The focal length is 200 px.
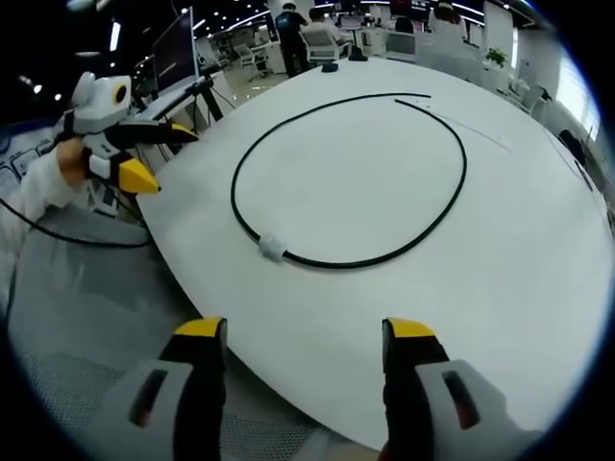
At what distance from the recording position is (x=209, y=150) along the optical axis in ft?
1.330

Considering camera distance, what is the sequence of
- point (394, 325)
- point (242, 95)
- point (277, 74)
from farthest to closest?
point (277, 74) > point (242, 95) > point (394, 325)

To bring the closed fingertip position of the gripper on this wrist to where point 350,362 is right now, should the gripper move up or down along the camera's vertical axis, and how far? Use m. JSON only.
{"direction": "down", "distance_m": 0.060}

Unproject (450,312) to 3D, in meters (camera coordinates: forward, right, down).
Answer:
(0.157, 0.145, 0.083)

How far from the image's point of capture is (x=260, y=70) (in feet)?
10.527

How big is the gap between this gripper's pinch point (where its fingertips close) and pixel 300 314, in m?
0.069

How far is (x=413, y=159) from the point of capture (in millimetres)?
272

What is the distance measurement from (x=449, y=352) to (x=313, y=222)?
21.5cm

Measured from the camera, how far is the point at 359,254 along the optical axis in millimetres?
212

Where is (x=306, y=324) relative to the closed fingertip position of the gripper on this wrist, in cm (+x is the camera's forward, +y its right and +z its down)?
(5.8, -0.6, 2.9)

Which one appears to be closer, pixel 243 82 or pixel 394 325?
pixel 394 325

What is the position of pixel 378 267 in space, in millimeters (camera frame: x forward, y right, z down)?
(200, 73, 38)

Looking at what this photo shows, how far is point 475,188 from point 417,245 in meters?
0.154

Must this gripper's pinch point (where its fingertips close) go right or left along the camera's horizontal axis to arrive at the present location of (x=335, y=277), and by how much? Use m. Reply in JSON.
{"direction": "right", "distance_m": 0.025}

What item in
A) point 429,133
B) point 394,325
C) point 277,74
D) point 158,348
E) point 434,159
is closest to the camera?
point 394,325

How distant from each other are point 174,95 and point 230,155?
0.301 metres

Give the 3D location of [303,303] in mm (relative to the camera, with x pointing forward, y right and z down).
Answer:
(196, -5, 73)

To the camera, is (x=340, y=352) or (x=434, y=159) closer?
(x=340, y=352)

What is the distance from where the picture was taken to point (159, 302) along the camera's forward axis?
0.681 feet

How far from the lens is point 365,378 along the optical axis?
14.4 centimetres

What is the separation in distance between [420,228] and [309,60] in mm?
2996

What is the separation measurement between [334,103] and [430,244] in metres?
0.389

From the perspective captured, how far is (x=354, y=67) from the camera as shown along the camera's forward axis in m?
0.604

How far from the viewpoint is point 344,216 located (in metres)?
0.241

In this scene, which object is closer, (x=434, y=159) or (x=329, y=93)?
(x=434, y=159)

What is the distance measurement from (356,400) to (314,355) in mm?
63

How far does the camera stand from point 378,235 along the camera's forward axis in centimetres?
21.9
